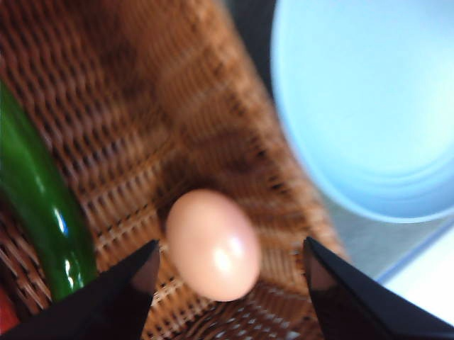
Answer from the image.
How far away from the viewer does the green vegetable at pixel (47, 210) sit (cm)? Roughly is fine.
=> ~14 cm.
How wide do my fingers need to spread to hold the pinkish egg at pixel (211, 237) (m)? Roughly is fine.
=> ~0.04 m.
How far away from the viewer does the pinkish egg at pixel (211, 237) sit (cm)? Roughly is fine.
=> ~15 cm.
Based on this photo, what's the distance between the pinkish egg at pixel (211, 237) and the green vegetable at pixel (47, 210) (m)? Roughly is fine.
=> ~0.07 m.
